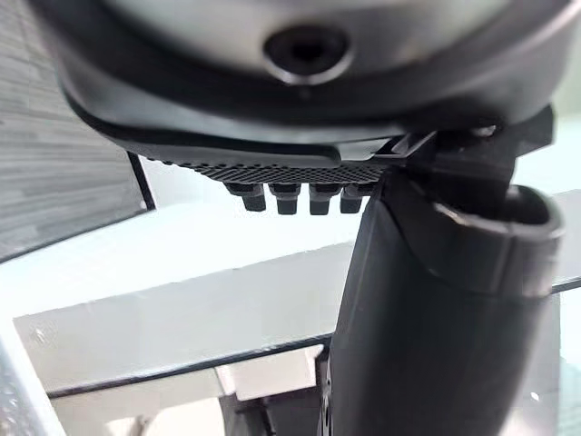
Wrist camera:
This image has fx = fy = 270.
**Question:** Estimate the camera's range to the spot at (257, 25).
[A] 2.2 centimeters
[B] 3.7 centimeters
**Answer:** B

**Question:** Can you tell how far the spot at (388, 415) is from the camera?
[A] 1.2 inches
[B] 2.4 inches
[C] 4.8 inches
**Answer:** B

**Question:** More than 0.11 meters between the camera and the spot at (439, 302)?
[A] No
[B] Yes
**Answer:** A

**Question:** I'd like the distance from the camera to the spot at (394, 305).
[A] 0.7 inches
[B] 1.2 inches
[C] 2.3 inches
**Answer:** C

